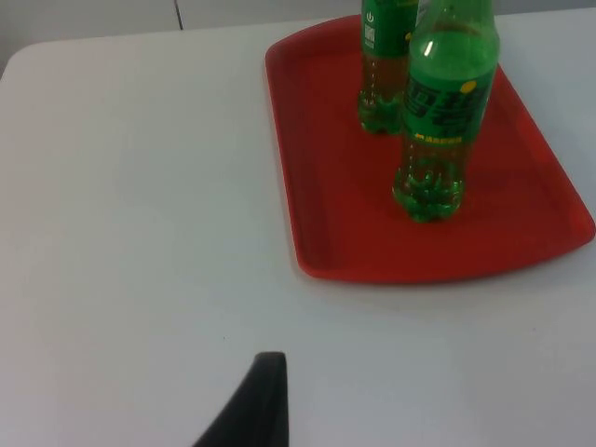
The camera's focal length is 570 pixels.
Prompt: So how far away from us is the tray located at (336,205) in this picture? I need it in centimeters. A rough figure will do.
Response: Depth: 53 centimeters.

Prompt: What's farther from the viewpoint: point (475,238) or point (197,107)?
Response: That would be point (197,107).

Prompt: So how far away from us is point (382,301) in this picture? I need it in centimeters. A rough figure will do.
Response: Roughly 46 centimeters from the viewpoint.

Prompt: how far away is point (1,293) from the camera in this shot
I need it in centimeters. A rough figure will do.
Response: I'd estimate 48 centimeters.

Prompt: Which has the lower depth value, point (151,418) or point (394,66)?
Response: Point (151,418) is closest.

